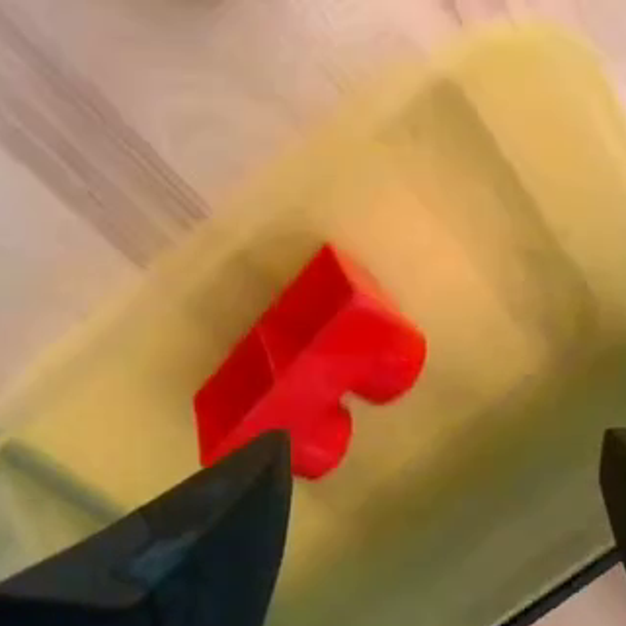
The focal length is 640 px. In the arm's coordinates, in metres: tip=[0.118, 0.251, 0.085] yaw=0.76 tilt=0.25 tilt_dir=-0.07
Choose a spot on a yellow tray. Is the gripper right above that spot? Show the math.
Yellow tray: pixel (595, 254)
Going straight down, the gripper lands at: (393, 286)
Offset right in the image ≈ 0.061 m
Offset up in the image ≈ 0.002 m
Image right, in the arm's axes = (cos(yaw), sin(yaw)) = (cos(0.76), sin(0.76)) = (0.725, 0.689)
Image up, in the arm's axes = (-sin(yaw), cos(yaw)) = (-0.689, 0.725)
Move = offset right × image right + offset up × image up = 0.061 × (0.725, 0.689) + 0.002 × (-0.689, 0.725) = (0.043, 0.043) m
Target = tip + move = (0.118, 0.251) + (0.043, 0.043) = (0.161, 0.294) m
Distance to move = √(0.043² + 0.043²) = 0.061 m
Lined up (within 0.02 m)? 0.061 ≥ 0.02, so no
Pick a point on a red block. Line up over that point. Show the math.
Red block: pixel (313, 361)
Going straight down, the gripper lands at: (393, 286)
Offset right in the image ≈ -0.022 m
Offset up in the image ≈ -0.009 m
Image right, in the arm's axes = (cos(yaw), sin(yaw)) = (cos(0.76), sin(0.76)) = (0.725, 0.689)
Image up, in the arm's axes = (-sin(yaw), cos(yaw)) = (-0.689, 0.725)
Move = offset right × image right + offset up × image up = -0.022 × (0.725, 0.689) + (-0.009) × (-0.689, 0.725) = (-0.010, -0.022) m
Target = tip + move = (0.118, 0.251) + (-0.010, -0.022) = (0.108, 0.229) m
Distance to move = √((-0.010)² + (-0.022)²) = 0.024 m
Lined up before the move (within 0.02 m)? 0.024 ≥ 0.02, so no
